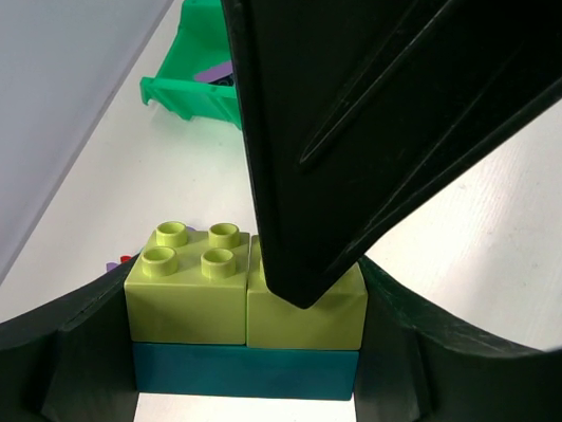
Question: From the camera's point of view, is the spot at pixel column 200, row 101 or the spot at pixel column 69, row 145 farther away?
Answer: The spot at pixel column 69, row 145.

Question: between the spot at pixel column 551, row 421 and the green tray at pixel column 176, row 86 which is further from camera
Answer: The green tray at pixel column 176, row 86.

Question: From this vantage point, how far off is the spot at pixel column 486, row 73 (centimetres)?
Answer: 7.4 cm.

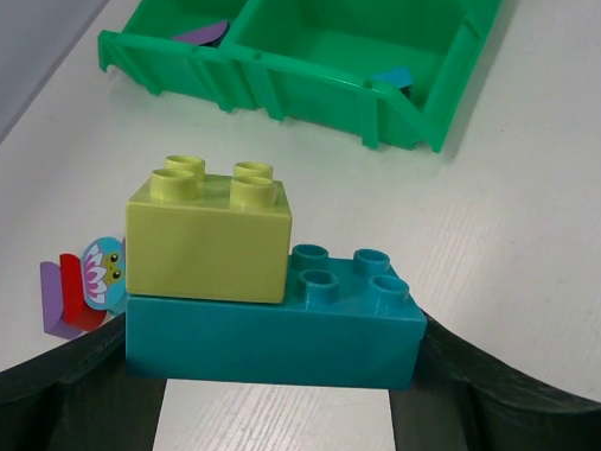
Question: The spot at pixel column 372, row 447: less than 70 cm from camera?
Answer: Yes.

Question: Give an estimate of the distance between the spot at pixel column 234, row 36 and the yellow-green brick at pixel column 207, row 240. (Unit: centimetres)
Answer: 31.2 cm.

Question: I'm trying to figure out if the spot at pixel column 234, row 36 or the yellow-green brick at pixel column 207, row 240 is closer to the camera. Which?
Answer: The yellow-green brick at pixel column 207, row 240.

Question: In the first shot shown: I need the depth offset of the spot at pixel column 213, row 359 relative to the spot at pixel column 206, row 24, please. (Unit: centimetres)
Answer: -38.5 cm.

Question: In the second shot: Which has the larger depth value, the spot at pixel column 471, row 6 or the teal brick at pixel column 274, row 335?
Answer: The spot at pixel column 471, row 6.

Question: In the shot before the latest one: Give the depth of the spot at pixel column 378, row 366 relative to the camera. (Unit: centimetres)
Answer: 9.6 cm.

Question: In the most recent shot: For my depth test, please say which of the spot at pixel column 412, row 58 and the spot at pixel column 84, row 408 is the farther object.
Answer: The spot at pixel column 412, row 58.

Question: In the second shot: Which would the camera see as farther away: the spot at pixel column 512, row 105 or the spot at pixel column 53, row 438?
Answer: The spot at pixel column 512, row 105.

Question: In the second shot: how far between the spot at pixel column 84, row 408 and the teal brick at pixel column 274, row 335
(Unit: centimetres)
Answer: 3.9 cm.

